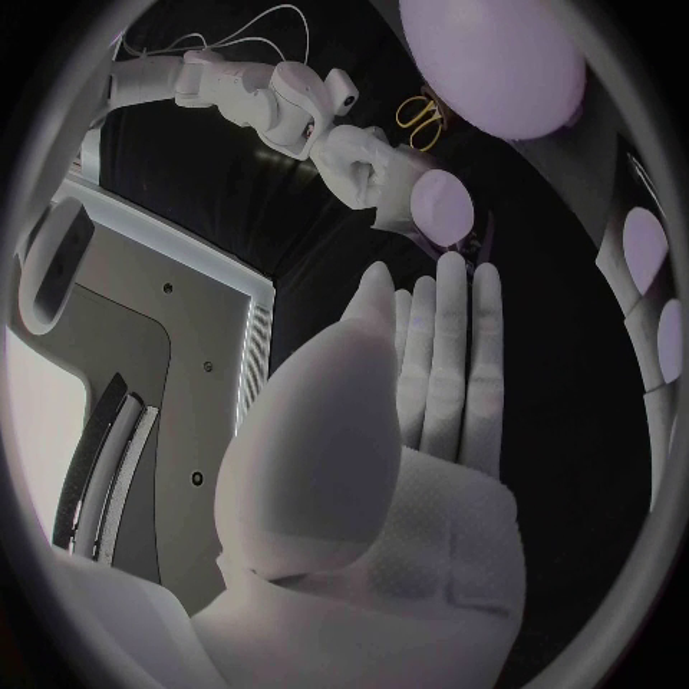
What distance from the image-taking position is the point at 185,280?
1.153 m

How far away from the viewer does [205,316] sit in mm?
1240

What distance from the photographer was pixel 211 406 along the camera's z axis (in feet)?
3.769

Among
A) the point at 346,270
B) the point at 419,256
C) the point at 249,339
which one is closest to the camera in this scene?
the point at 419,256

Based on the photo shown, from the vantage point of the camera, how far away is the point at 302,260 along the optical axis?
4.724 ft

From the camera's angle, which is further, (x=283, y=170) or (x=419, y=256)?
(x=283, y=170)

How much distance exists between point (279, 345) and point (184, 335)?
0.727 meters

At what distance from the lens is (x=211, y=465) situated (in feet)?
3.415

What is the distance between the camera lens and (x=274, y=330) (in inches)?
63.09

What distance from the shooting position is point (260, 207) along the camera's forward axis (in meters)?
1.223

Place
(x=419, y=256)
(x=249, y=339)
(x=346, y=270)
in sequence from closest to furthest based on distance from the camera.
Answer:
(x=419, y=256), (x=346, y=270), (x=249, y=339)

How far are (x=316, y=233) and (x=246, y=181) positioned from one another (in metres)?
0.595

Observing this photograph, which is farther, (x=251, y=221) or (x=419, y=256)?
(x=251, y=221)

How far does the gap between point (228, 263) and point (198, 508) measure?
1.538 metres

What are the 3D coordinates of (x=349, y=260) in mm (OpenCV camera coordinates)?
(12, -363, 1004)

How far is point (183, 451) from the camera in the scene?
92.4 centimetres

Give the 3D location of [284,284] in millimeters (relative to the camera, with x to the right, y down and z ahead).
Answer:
(-541, -422, 1618)

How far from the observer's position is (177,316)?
1.072 metres

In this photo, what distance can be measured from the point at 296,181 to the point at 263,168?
0.775ft

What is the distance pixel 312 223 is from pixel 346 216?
391 millimetres

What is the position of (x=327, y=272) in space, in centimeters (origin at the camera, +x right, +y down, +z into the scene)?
(-11.5, -35.3, 113.6)

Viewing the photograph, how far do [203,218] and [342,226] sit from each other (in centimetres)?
113.1
